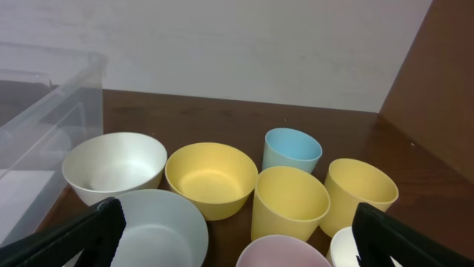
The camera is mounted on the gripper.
Q1. Determine if the end effector, advanced 10 cm along its pointing direction, would still be short of the container at (x=49, y=76).
A1. yes

Q2. How far must the fingertips go to be at the yellow bowl at (x=211, y=171) (centimetres)?
A2. About 27.5 cm straight-line.

Q3. Measure the sideways offset of the container at (x=49, y=76) from the jaws. Report lengths in centimetres.
A3. 27.8 cm left to line up with the container at (x=49, y=76).

Q4. Should the TCP slide left or right to align with the yellow cup at (x=292, y=202)?
A4. right

Q5. How far is the fingertip position from the blue cup at (x=293, y=149) (centimetres)?
A5. Around 27.3 cm to the blue cup at (x=293, y=149).

Q6. Suppose you drive the end effector forward by 10 cm. Would you still come up short of the yellow cup at (x=292, y=202)?
A6. yes

